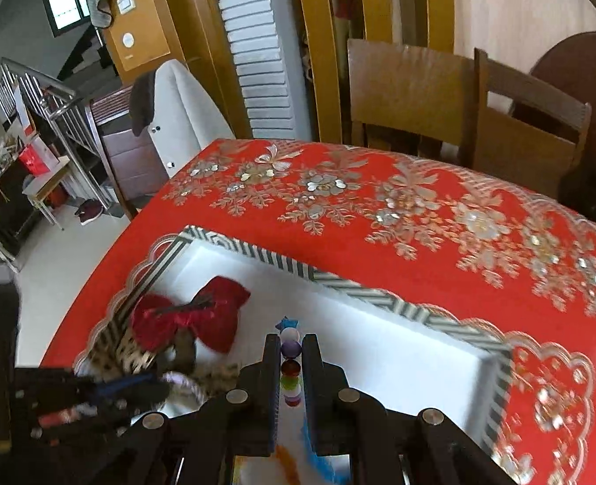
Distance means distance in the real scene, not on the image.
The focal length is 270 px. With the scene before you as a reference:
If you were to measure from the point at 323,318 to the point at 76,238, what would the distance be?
2.298 meters

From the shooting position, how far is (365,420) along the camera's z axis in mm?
60

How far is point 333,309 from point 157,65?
1.018 metres

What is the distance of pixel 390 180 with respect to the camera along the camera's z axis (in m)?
0.341

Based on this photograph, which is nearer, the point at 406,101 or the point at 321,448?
the point at 321,448

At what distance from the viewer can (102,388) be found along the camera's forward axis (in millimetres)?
122

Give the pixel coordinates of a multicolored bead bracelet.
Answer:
(291,364)

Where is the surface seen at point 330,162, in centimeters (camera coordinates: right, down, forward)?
(4.7, -11.7, 38.2)

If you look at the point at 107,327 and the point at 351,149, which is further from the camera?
the point at 351,149

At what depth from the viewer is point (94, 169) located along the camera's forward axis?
164.3 cm

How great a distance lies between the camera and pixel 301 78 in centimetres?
89.4

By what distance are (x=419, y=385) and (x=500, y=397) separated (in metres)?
0.068

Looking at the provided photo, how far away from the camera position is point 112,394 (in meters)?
0.122

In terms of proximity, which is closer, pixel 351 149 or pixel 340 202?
pixel 340 202

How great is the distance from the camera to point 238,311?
0.236m

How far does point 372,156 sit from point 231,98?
28.48 inches

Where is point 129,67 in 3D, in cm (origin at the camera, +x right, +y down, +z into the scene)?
(-63.7, -71.7, 74.9)

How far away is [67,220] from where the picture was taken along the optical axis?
6.166 ft
